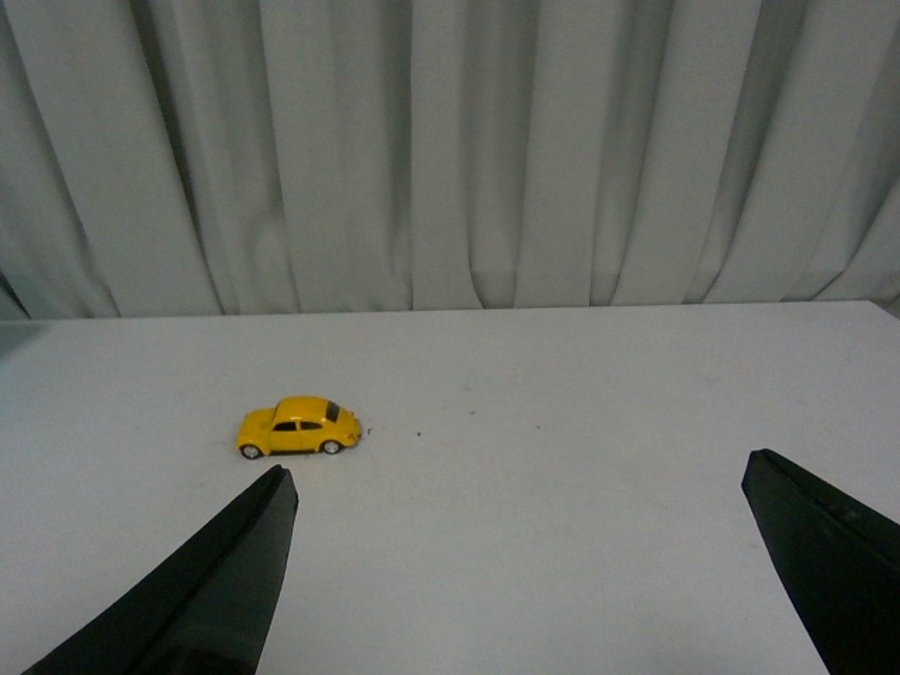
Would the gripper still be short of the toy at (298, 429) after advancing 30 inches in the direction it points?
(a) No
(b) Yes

a

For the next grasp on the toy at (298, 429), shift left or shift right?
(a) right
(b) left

b

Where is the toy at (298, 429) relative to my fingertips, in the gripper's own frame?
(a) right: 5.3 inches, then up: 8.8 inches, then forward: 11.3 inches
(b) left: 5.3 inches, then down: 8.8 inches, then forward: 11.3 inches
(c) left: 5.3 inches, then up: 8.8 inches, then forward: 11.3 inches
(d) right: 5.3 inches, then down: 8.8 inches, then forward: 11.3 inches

b

